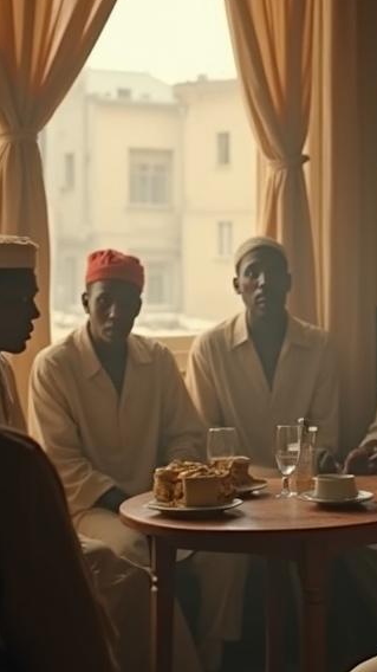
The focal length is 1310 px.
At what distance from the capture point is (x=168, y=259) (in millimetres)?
5396

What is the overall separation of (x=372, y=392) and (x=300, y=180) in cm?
89

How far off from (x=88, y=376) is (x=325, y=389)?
3.07 feet

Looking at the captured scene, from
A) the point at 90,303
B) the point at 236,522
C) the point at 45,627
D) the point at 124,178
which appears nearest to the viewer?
the point at 45,627

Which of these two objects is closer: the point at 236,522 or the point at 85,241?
the point at 236,522

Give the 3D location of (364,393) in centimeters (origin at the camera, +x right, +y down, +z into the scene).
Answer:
(70, 23, 517)

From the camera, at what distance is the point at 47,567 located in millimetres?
1778

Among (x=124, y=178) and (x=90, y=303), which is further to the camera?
(x=124, y=178)

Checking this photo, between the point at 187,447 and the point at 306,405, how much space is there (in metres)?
0.54

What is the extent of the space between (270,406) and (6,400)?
127cm

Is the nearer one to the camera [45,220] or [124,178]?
[45,220]

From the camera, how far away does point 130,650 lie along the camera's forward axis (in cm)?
405

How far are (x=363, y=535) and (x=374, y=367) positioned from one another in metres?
1.93

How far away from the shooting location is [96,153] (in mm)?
5178

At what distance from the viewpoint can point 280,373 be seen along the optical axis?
185 inches

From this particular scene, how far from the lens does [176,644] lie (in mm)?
4158

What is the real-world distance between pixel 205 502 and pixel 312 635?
1.47ft

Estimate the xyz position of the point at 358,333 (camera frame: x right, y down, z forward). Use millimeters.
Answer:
(669, -12, 5145)

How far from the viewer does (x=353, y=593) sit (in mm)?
4511

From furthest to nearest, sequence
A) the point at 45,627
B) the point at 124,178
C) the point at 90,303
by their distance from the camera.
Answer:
the point at 124,178 > the point at 90,303 > the point at 45,627

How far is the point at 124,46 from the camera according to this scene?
5176mm

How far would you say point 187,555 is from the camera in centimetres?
433

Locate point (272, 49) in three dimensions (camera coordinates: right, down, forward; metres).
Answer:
(0.32, -1.09, 4.97)
